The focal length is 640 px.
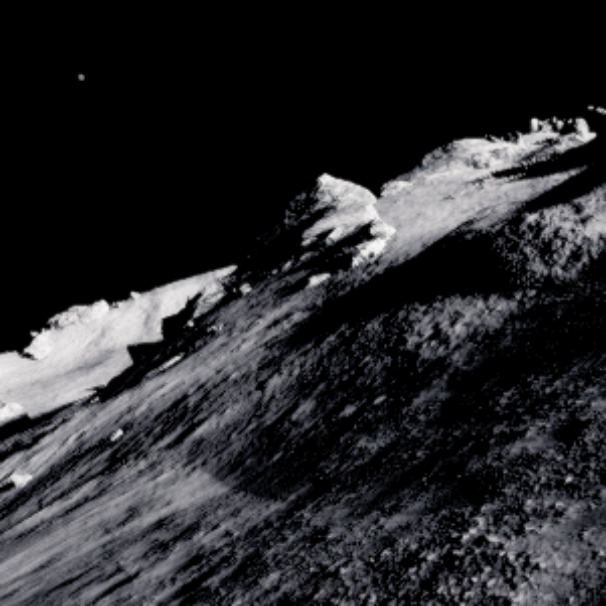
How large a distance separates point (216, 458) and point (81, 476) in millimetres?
8637

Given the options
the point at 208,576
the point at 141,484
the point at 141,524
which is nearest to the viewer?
the point at 208,576

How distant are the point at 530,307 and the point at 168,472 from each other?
10.5m

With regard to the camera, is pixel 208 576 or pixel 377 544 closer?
pixel 377 544

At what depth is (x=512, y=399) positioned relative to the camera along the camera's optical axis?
8.81 meters

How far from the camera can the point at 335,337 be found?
24.2 m

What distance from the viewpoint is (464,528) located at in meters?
4.68

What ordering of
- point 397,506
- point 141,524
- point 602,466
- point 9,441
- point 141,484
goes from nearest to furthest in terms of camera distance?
1. point 602,466
2. point 397,506
3. point 141,524
4. point 141,484
5. point 9,441

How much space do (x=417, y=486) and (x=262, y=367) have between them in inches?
759

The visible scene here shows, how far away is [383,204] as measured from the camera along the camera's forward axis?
2765 inches

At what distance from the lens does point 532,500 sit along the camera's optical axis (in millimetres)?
4568

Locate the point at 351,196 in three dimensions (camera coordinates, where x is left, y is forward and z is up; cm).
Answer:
(-555, 7161, 1178)

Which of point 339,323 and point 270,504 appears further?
point 339,323

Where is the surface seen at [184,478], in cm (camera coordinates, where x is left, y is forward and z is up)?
(286, 1592, -430)

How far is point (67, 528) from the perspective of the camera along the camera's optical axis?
1452 cm

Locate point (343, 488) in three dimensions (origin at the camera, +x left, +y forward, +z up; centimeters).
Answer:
(-56, 861, -250)

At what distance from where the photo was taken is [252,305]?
49.9 metres

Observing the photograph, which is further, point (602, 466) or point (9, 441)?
point (9, 441)

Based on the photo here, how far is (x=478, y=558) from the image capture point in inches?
156

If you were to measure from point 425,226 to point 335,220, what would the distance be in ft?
49.5

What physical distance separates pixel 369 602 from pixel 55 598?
6.48 meters

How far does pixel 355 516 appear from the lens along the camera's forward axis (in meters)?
6.70

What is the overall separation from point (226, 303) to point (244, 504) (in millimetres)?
49215
